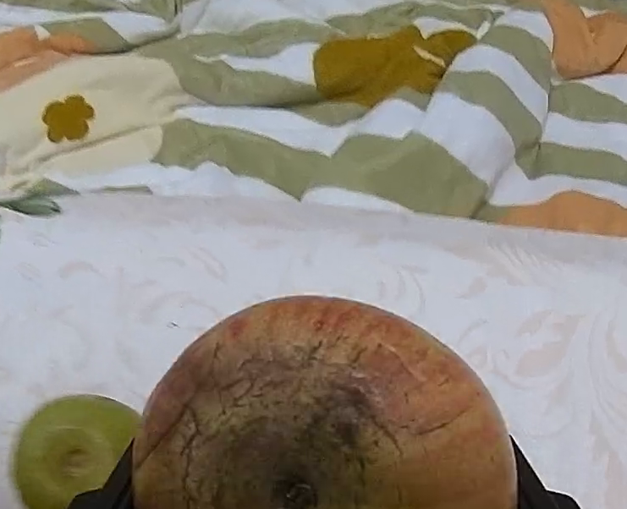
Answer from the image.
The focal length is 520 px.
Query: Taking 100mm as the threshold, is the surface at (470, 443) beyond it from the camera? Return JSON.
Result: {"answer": false}
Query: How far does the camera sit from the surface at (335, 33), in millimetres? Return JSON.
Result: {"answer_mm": 632}
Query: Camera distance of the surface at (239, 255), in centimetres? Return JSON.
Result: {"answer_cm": 22.9}
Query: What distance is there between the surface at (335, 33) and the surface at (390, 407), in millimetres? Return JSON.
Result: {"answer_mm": 639}
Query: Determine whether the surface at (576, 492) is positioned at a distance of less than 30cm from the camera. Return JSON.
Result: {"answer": true}
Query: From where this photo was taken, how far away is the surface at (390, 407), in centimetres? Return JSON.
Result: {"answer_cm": 7.4}
